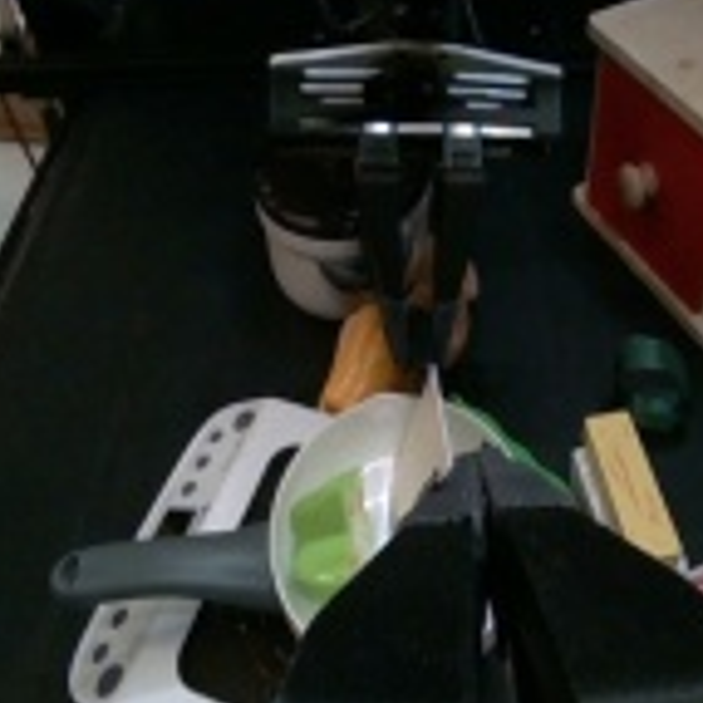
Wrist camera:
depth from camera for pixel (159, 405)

Looks like 49.5 cm.

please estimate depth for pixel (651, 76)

45.7 cm.

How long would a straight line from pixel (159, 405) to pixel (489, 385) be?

Estimated: 20.5 cm.

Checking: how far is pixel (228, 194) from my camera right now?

Maybe 63.3 cm.

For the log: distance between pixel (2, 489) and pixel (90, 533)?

Around 6.3 cm, point to point.

